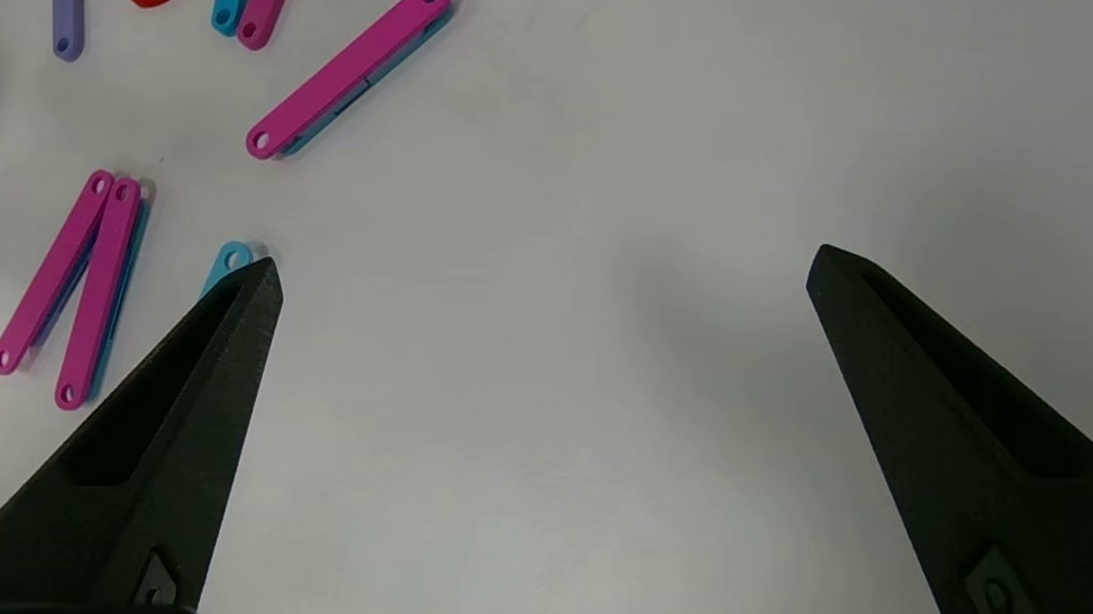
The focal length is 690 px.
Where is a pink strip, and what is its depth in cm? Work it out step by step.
Position in the image: (49, 284)
Edge pixels: (0, 374), (111, 174)
Size in pixels = √((111 - 0)² + (374 - 174)²) = 229 px
Actual size ≈ 12.9 cm
Distance from the camera = focal length × actual size / size in pixels = 690 × 12.9 / 229 = 38.9 cm
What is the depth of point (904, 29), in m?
0.275
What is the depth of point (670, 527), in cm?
26.6
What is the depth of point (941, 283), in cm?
25.3
